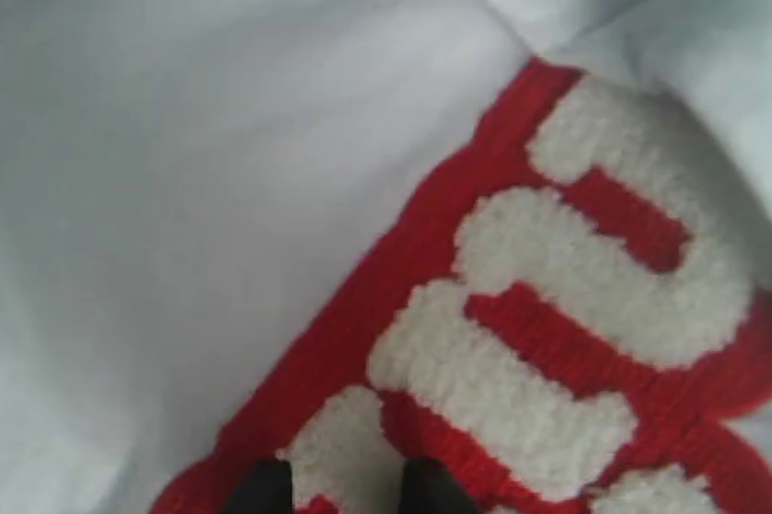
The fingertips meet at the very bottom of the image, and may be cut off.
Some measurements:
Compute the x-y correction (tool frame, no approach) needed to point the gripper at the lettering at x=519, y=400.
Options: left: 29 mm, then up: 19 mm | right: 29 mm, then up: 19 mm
right: 29 mm, then up: 19 mm
